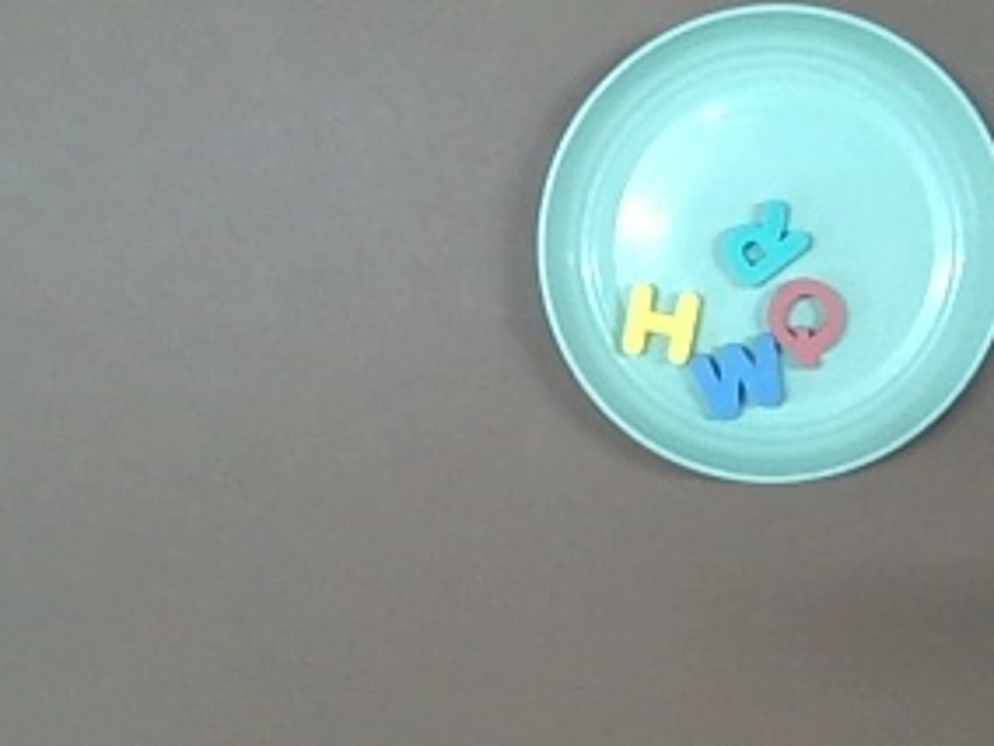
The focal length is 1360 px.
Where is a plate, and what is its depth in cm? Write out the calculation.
Location: (775, 222)
Edge pixels: (777, 5), (777, 481)
Span in pixels = 481 - 5 = 476 px
Real span ≈ 19.9 cm
Distance = focal length × real span / span in pixels = 1360 × 19.9 / 476 = 56.9 cm
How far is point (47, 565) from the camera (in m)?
0.627
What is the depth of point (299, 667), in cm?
62.7
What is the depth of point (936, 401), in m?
0.574
